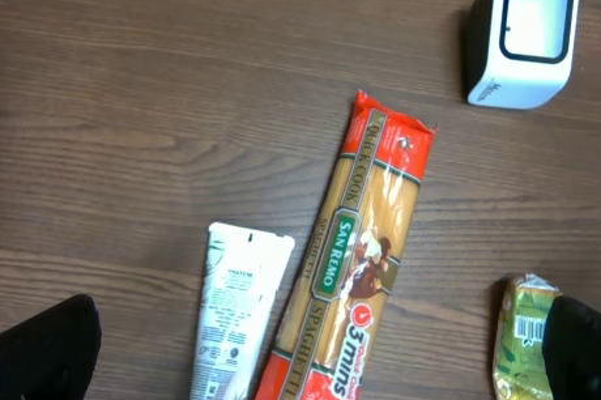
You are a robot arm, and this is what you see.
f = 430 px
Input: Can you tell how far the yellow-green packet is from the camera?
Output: 36.7 cm, roughly.
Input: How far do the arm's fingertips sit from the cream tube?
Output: About 28.3 cm straight-line.
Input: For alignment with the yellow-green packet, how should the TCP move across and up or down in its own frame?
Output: Correction is 17.9 cm right and 25.6 cm down.
